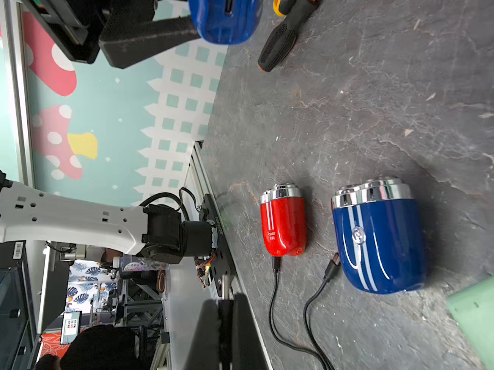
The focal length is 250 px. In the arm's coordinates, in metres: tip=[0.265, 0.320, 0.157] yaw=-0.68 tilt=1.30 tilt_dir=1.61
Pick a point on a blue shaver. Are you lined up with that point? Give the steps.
Blue shaver: at (377, 223)
Where the gripper would land if lowered straight down: (456, 307)
Gap right in the image: about -0.014 m
Gap up in the image: about 0.045 m
Image right, in the arm's axes = (cos(yaw), sin(yaw)) = (cos(-0.68), sin(-0.68)) = (0.778, -0.629)
Image up, in the arm's axes = (-sin(yaw), cos(yaw)) = (0.629, 0.778)
Move = gap right * image right + gap up * image up = -0.014 * (0.778, -0.629) + 0.045 * (0.629, 0.778) = (0.017, 0.044) m
Goal = tip + move = (0.265, 0.320) + (0.017, 0.044) = (0.282, 0.364) m
Length of the move = sqrt(0.017^2 + 0.044^2) = 0.047 m
Lined up (within 0.02 m)? 0.047 >= 0.02, so no
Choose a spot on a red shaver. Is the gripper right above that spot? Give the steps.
Red shaver: at (281, 201)
Where the gripper would land if lowered straight down: (456, 307)
Gap right in the image: about -0.116 m
Gap up in the image: about 0.083 m
Image right, in the arm's axes = (cos(yaw), sin(yaw)) = (cos(-0.68), sin(-0.68)) = (0.778, -0.629)
Image up, in the arm's axes = (-sin(yaw), cos(yaw)) = (0.629, 0.778)
Move = gap right * image right + gap up * image up = -0.116 * (0.778, -0.629) + 0.083 * (0.629, 0.778) = (-0.038, 0.138) m
Goal = tip + move = (0.265, 0.320) + (-0.038, 0.138) = (0.227, 0.458) m
Length of the move = sqrt((-0.038)^2 + 0.138^2) = 0.143 m
Lined up (within 0.02 m)? 0.143 >= 0.02, so no
